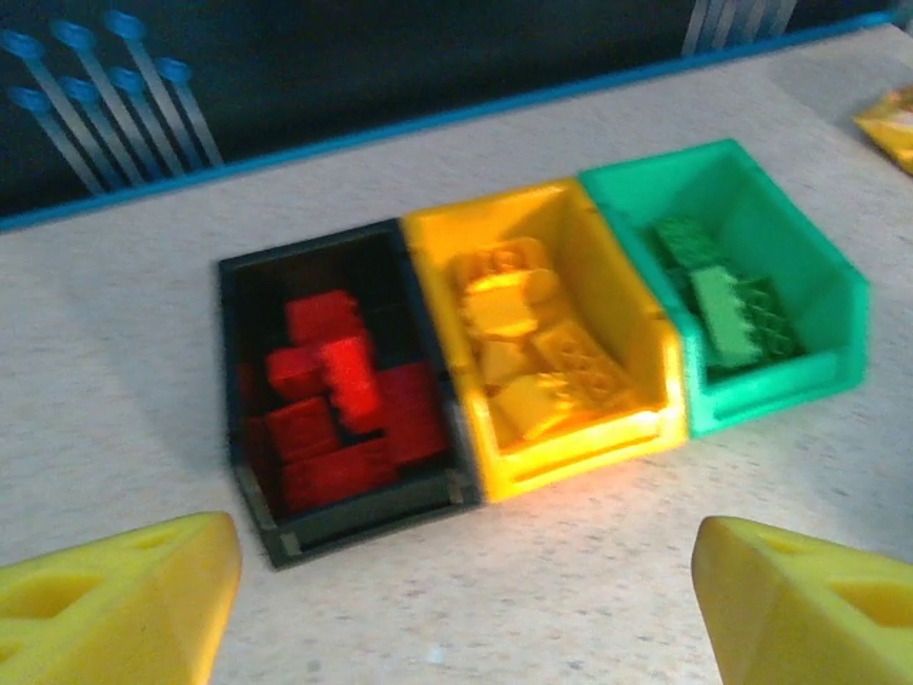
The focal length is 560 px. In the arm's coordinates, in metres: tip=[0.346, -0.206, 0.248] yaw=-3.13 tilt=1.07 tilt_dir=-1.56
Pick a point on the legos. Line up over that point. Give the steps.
Legos: at (335, 386)
Spot straight below the gripper: (465, 663)
Error right in the image: about -0.075 m
Error up in the image: about 0.138 m
Image right, in the arm's axes = (cos(yaw), sin(yaw)) = (cos(-3.13), sin(-3.13)) = (-1.000, -0.012)
Image up, in the arm's axes = (-sin(yaw), cos(yaw)) = (0.012, -1.000)
Move = error right * image right + error up * image up = -0.075 * (-1.000, -0.012) + 0.138 * (0.012, -1.000) = (0.077, -0.137) m
New position = tip + move = (0.346, -0.206) + (0.077, -0.137) = (0.423, -0.343) m
Length of the move = sqrt(0.077^2 + (-0.137)^2) = 0.157 m
Lined up to begin with (within 0.02 m)? 0.157 >= 0.02, so no
